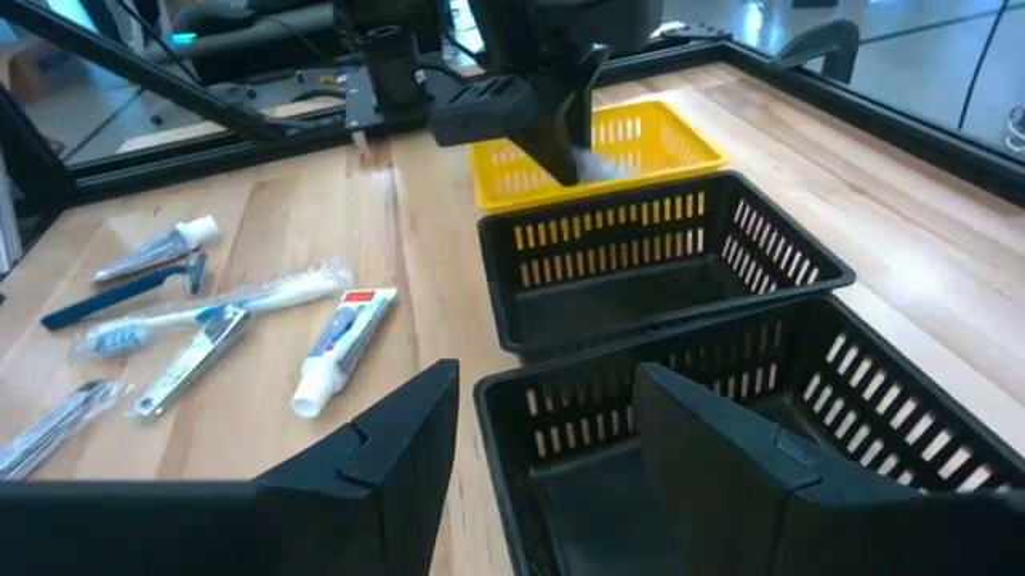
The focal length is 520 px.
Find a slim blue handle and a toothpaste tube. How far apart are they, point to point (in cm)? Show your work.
Slim blue handle: at (112, 296), depth ≈ 37.2 cm
Toothpaste tube: at (329, 365), depth ≈ 27.4 cm
Offset in the image plane ≈ 19.4 cm
Depth offset = 37.2 − 27.4 = 9.8 cm
Distance = √(offset in the image plane² + depth offset²) = √(19.4² + 9.8²) = 21.7 cm
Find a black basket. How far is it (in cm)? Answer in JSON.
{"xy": [791, 357], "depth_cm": 22.9}
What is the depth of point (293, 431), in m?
0.27
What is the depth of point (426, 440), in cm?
7.9
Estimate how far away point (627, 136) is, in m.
0.40
